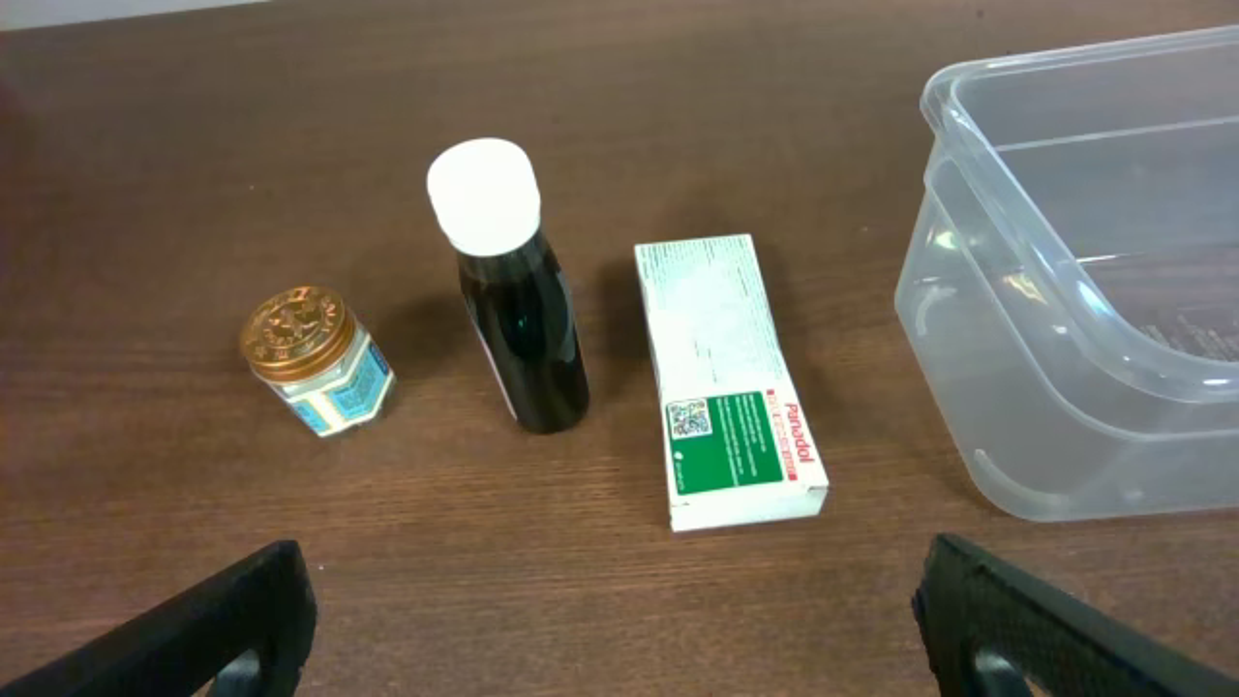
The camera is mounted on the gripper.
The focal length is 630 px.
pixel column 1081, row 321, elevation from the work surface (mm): 90
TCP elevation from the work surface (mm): 120
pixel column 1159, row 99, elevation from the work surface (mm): 77
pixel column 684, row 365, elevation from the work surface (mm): 30
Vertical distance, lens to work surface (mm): 215
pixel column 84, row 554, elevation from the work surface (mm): 0
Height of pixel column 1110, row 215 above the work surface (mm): 25
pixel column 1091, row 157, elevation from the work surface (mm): 54
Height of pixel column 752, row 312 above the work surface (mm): 30
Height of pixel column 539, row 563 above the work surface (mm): 0
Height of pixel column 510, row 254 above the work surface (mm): 92
